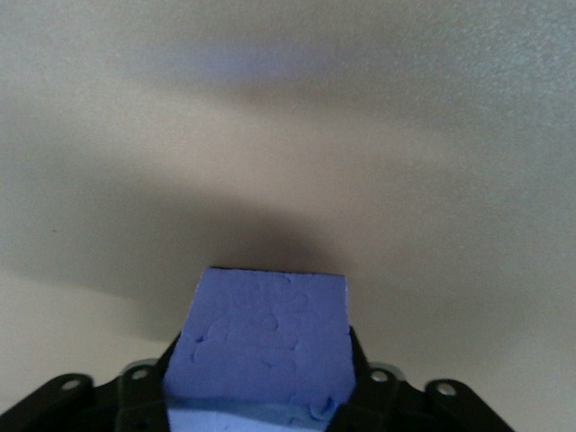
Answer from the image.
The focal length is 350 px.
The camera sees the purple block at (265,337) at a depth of 122 mm.
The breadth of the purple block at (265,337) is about 59 mm.
